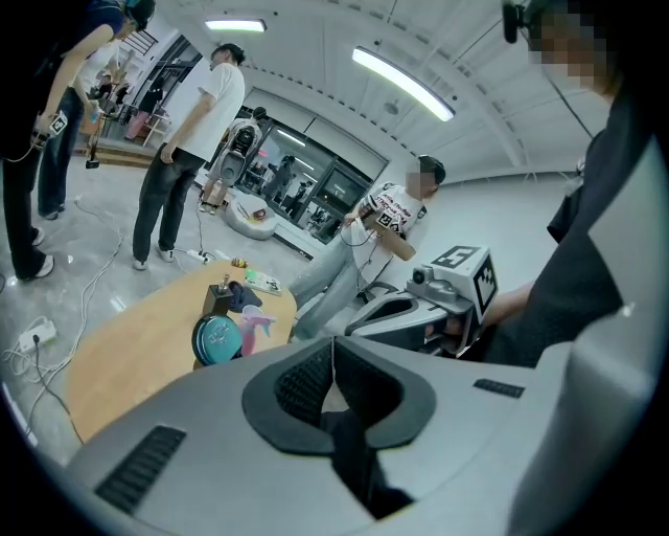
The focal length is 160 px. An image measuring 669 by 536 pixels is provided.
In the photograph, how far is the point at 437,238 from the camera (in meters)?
2.118

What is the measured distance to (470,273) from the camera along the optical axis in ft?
0.413

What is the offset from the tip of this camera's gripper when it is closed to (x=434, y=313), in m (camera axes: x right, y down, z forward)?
(0.096, -0.003, 0.033)

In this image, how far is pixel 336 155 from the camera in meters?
2.724

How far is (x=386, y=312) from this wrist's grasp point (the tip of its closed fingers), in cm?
10.2

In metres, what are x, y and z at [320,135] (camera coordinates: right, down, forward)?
(-0.263, -2.501, 2.547)

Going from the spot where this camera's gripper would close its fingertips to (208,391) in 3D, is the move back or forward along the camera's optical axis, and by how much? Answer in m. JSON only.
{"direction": "back", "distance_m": 0.063}

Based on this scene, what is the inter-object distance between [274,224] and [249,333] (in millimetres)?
2644

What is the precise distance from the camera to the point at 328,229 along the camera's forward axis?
3234 millimetres

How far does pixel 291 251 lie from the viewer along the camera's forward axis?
2.817 m

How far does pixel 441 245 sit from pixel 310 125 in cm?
317.4

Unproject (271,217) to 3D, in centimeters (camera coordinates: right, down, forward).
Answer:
(-116.1, -88.2, 274.5)

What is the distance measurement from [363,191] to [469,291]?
3278 mm

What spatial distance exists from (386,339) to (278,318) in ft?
2.061

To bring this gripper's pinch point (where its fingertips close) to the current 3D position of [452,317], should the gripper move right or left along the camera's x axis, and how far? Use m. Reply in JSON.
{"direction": "right", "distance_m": 0.118}

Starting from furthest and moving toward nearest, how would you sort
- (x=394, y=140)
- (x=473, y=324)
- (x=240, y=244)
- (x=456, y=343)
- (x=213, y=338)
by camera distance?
(x=394, y=140) → (x=240, y=244) → (x=213, y=338) → (x=456, y=343) → (x=473, y=324)

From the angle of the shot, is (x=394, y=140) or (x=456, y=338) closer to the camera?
(x=456, y=338)

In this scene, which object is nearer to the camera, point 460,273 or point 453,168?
point 460,273

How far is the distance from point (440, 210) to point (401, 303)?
2.840 meters

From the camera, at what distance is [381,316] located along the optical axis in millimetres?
190

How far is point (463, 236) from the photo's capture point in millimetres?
1696

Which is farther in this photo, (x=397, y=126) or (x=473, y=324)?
(x=397, y=126)

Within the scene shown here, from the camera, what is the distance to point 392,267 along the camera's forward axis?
280.2cm

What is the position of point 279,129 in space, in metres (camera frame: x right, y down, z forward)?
(-1.089, -2.718, 2.495)

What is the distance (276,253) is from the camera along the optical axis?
2.394m

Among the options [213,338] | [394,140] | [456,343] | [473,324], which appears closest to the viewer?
[473,324]

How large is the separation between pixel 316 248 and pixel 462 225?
2.497 metres
